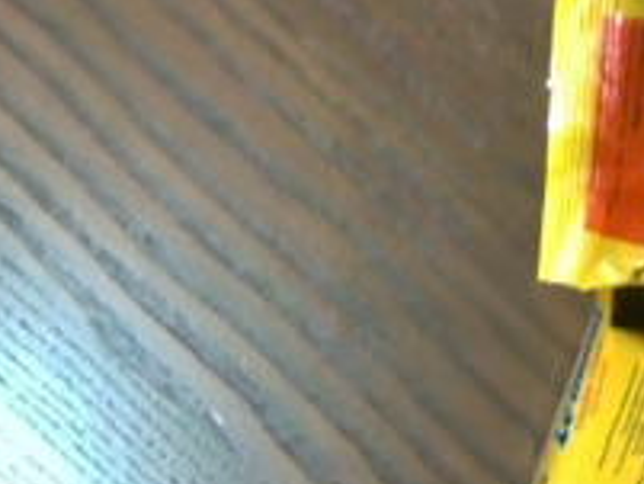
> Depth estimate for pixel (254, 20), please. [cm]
The depth is 23.6 cm.
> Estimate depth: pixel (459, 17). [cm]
Estimated at 23.2 cm.
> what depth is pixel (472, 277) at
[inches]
Somewhere near 9.4 in.
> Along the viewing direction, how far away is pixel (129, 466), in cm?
Around 24.9 cm.
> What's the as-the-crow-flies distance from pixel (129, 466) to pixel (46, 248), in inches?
Roughly 2.1 in in a straight line.
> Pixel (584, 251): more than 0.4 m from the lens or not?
No
